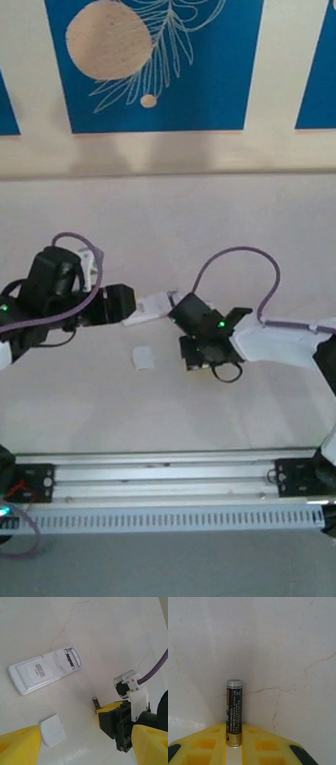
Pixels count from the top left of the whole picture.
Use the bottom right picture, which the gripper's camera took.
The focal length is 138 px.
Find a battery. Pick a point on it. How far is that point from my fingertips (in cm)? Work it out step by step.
Where the fingertips would meet: pixel (234, 730), depth ~ 9.4 cm
Battery: pixel (234, 701), depth ~ 8.2 cm
Ahead = object depth - fingertip depth = 8.2 - 9.4 = -1.2 cm
Right of the fingertips ~ 0.0 cm
Down from the fingertips ~ -2.1 cm
Distance = sqrt(ahead**2 + right**2 + down**2) = sqrt((-1.2)**2 + 0.0**2 + (-2.1)**2) = 2.4 cm
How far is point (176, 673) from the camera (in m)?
0.09
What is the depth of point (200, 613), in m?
0.09
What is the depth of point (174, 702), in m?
0.10
